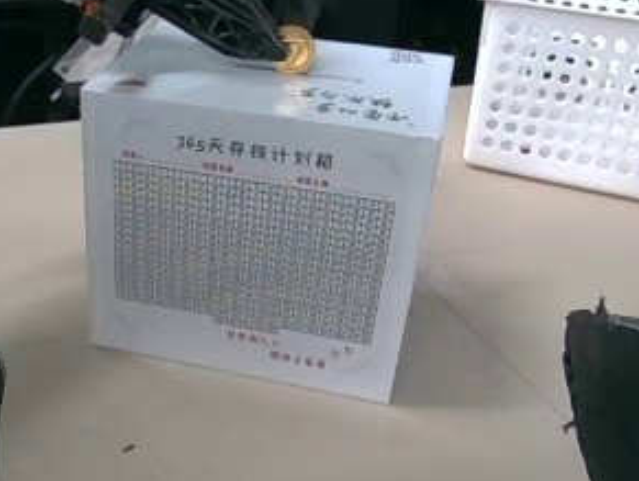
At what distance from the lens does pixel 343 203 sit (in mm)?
395

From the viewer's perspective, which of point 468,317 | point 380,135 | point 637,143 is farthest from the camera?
point 637,143

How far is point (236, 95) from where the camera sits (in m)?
0.401

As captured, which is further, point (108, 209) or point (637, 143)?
point (637, 143)

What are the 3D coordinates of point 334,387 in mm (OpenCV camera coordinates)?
(7, 73, 429)

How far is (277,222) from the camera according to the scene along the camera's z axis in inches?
15.94

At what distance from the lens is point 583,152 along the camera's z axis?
0.648 meters

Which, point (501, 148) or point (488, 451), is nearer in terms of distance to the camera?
point (488, 451)

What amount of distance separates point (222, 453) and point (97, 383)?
0.082 metres

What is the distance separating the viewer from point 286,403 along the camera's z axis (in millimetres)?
431

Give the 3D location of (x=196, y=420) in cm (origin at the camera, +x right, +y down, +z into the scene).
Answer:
(-6.0, 8.8, 41.4)

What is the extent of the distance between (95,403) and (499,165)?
0.383 meters

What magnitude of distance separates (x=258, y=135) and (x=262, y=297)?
0.262 feet

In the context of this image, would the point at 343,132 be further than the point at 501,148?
No

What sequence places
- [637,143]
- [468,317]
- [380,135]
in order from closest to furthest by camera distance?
[380,135], [468,317], [637,143]

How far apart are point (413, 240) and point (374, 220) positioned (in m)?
0.019

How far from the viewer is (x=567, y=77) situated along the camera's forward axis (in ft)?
2.087

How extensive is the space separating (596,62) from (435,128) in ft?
0.923

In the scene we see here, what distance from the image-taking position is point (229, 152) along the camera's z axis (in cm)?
39.7

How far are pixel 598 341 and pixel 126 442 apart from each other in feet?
1.089

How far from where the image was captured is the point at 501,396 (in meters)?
0.458

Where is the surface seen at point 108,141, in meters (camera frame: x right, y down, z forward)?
(-0.101, -0.047, 0.409)

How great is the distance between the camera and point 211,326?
0.432m
